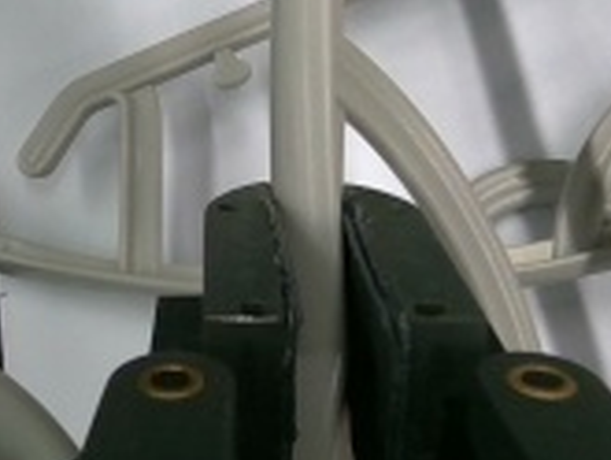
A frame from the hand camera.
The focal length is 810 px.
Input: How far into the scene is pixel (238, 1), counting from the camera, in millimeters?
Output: Somewhere near 233 mm.
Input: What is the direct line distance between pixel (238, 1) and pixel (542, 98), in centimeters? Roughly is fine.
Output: 9 cm
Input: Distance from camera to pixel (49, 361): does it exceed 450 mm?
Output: No.
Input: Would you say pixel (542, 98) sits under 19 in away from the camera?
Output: Yes.
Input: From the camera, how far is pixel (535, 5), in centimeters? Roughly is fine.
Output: 23 cm.
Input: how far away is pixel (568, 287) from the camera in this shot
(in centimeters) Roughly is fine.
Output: 21 cm, roughly.
